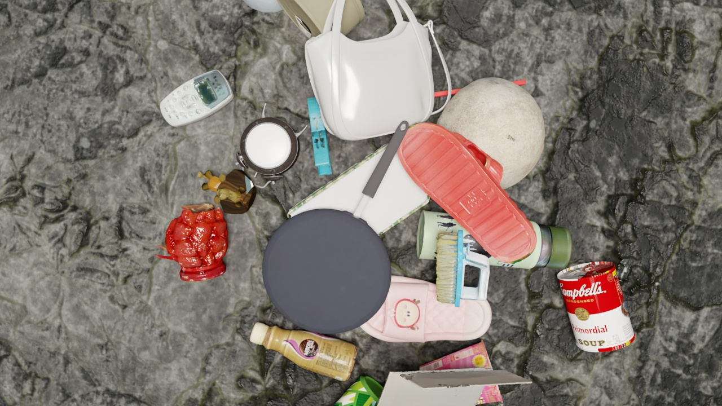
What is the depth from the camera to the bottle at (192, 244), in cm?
79.4
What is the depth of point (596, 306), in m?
0.763
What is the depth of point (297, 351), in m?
0.785
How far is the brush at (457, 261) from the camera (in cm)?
74.6
